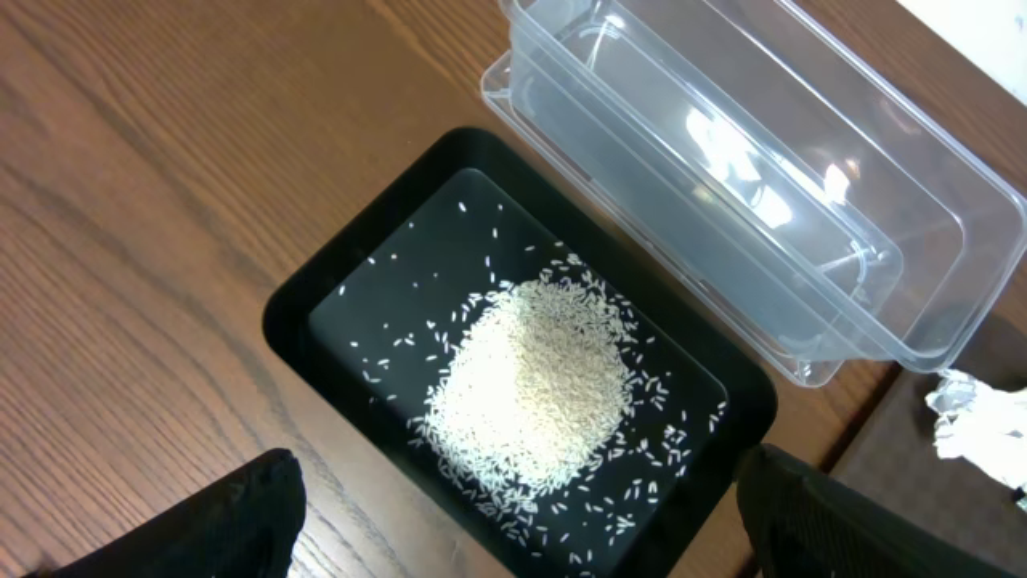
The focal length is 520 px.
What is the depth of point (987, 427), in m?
0.34
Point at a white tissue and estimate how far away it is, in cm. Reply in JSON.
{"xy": [982, 423], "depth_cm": 34.3}
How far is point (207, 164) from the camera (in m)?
0.35
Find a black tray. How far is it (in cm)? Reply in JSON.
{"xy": [405, 291], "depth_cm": 34.2}
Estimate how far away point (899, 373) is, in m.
0.37
